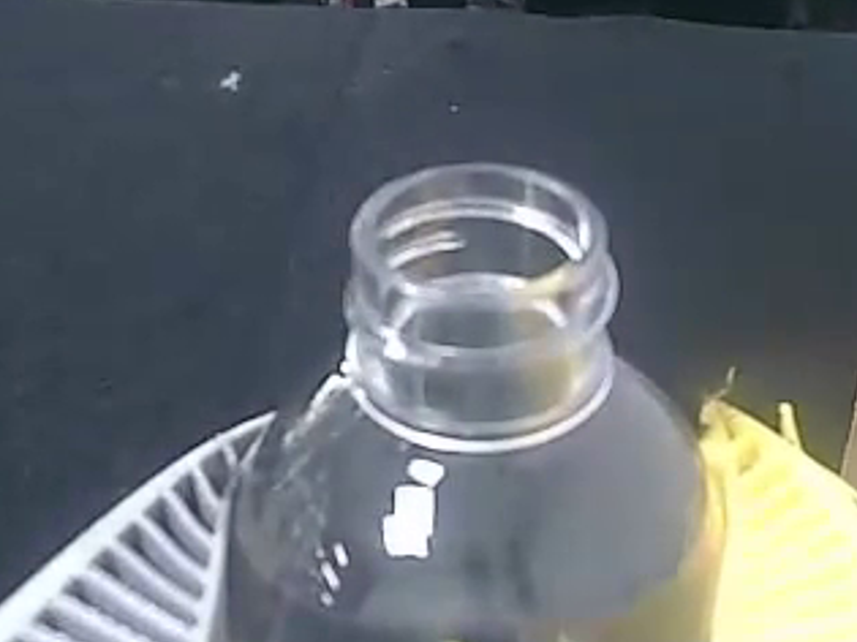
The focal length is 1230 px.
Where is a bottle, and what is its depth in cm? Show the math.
Location: (477, 526)
Opposite edges: (235, 522), (719, 522)
Apparent span = 719 - 235 = 484 px
Physical span: about 4.1 cm
Depth = focal length * physical span / apparent span = 1230 * 4.1 / 484 = 10.4 cm
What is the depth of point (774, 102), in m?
0.420
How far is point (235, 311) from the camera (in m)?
0.331
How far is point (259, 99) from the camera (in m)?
0.413
